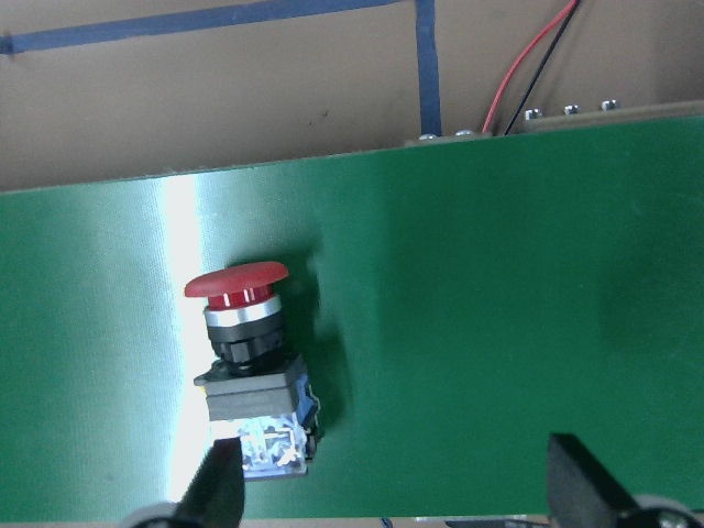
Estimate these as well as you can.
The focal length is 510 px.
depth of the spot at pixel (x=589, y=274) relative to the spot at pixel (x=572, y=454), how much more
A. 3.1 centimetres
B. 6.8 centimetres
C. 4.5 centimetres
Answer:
B
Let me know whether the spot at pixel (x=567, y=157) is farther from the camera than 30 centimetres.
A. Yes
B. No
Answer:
B
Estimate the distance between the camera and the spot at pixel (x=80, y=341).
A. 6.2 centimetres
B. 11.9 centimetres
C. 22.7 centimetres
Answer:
C
